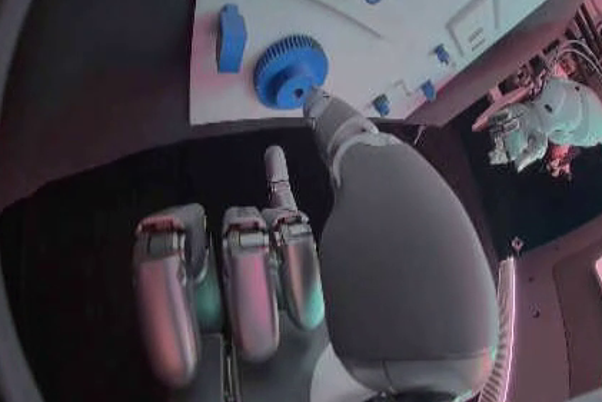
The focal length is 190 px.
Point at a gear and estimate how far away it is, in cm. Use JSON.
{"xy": [289, 73], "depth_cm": 12.7}
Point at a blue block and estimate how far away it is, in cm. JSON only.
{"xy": [230, 39], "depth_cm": 7.4}
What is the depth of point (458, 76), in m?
0.304
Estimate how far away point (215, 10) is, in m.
0.077
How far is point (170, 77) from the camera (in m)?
0.097
